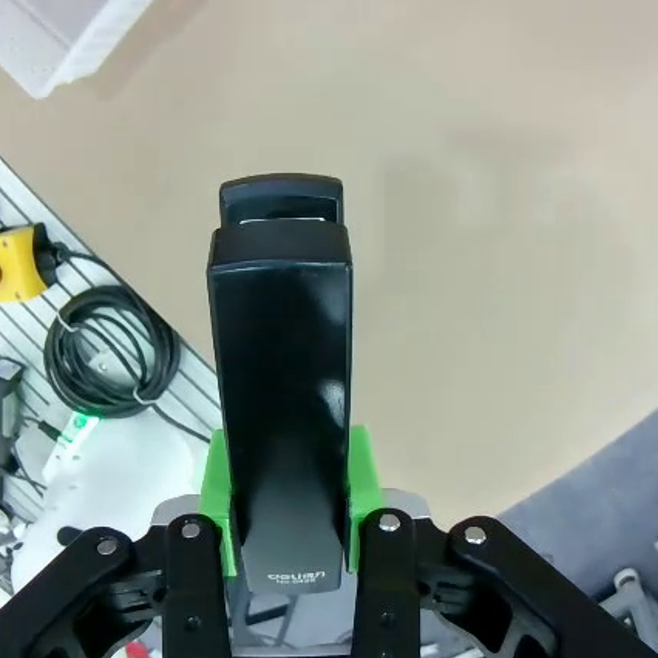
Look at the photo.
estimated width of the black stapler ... 2.5 centimeters
